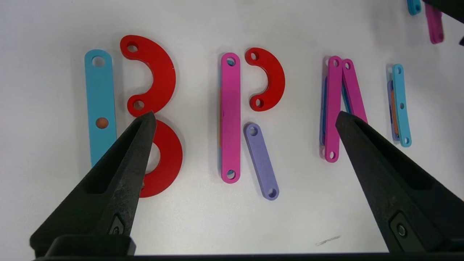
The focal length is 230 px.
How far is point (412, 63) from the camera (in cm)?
36.0
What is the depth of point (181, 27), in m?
0.229
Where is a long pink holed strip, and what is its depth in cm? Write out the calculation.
Pixel: (231, 129)
Edges: (230, 52), (230, 183)
Span in pixels = 183 - 52 = 131 px
True span ≈ 13.1 cm
Distance from the camera = focal length · true span / span in pixels = 230 · 13.1 / 131 = 23.0 cm
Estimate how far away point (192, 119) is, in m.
0.231
